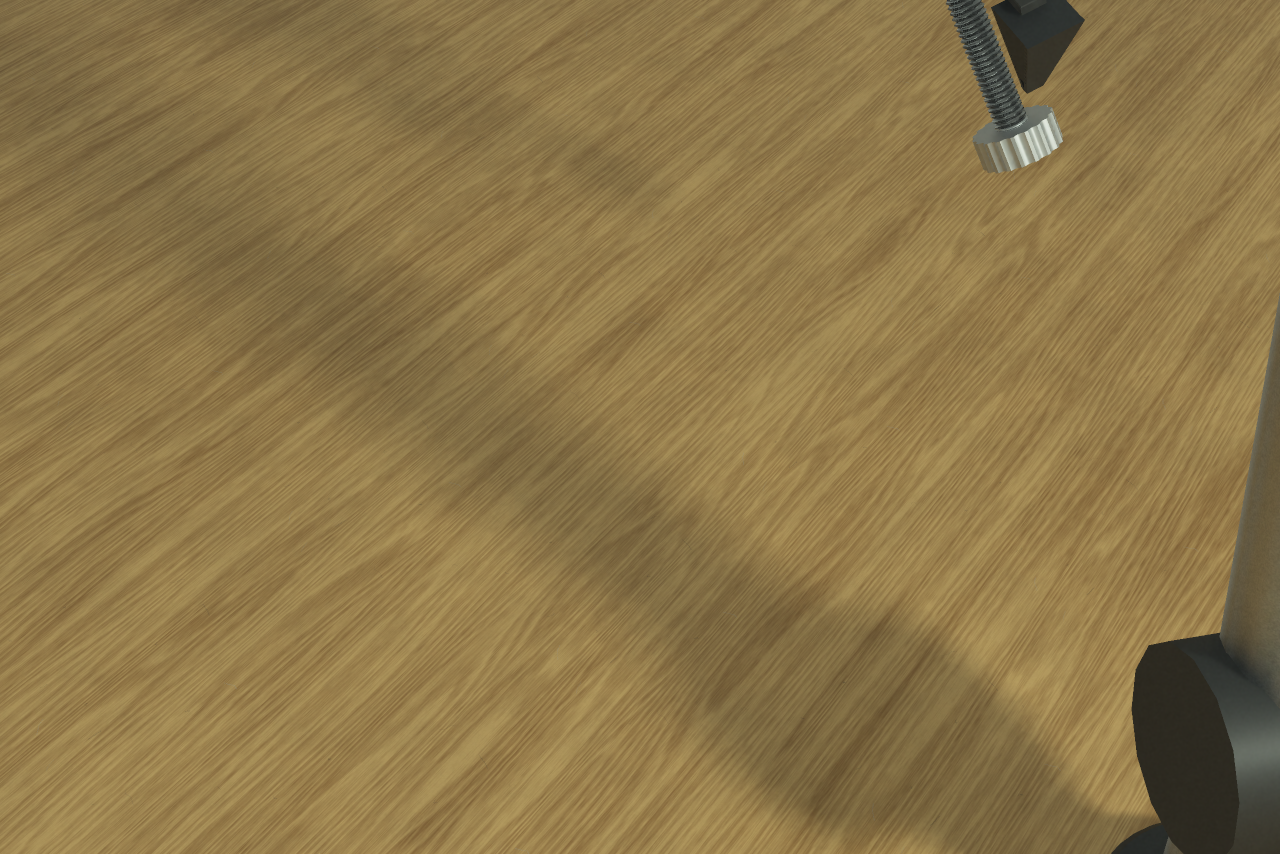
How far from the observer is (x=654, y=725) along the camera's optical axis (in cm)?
100.8

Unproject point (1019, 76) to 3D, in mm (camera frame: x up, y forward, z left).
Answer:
(185, 979, -200)

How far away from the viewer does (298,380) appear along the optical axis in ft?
4.057

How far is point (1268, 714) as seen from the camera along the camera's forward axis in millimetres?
740

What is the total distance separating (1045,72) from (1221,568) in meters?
0.329

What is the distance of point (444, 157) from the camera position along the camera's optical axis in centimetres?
145.1

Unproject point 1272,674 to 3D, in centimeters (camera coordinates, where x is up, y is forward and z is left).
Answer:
(-9.8, 73.8, -25.2)

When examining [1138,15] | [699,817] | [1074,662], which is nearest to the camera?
[699,817]

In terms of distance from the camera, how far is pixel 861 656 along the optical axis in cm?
104.8

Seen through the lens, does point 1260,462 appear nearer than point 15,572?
Yes

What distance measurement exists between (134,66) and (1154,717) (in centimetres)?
108.4

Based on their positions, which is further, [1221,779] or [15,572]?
[15,572]

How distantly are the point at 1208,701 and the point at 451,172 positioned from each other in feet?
2.755

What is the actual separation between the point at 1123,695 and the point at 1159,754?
0.750ft

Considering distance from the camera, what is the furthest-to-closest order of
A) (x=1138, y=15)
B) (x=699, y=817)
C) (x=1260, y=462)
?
(x=1138, y=15) → (x=699, y=817) → (x=1260, y=462)

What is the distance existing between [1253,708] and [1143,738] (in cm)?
8.3

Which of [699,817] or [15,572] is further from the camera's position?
[15,572]

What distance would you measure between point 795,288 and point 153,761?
568mm

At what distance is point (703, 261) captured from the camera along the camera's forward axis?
4.409 feet

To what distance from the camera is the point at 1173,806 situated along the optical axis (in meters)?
0.795

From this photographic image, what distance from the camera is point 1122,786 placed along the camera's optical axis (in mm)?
978

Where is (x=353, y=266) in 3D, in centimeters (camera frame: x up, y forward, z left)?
(11.6, 133.7, 20.7)

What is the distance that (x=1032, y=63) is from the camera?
0.943m
